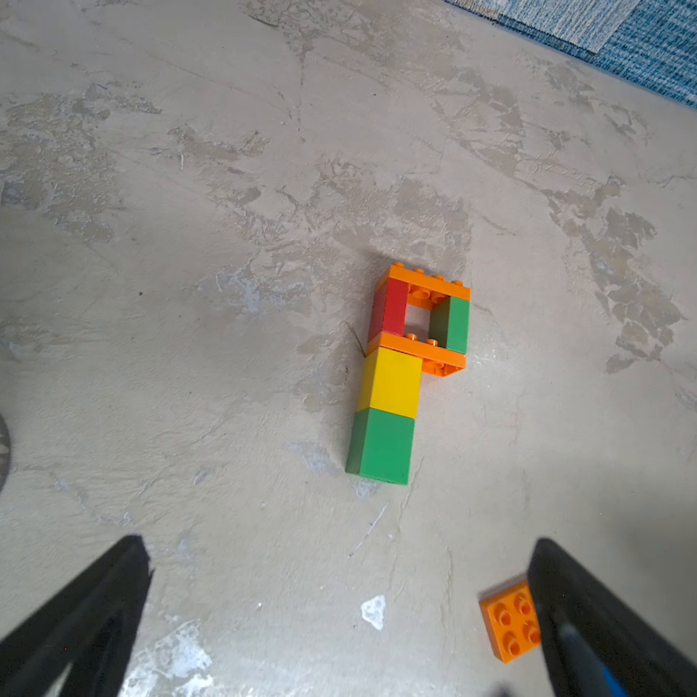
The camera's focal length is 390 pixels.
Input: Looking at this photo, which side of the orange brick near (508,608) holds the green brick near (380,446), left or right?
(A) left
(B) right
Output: (A)
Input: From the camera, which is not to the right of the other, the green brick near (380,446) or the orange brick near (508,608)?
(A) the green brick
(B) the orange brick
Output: (A)
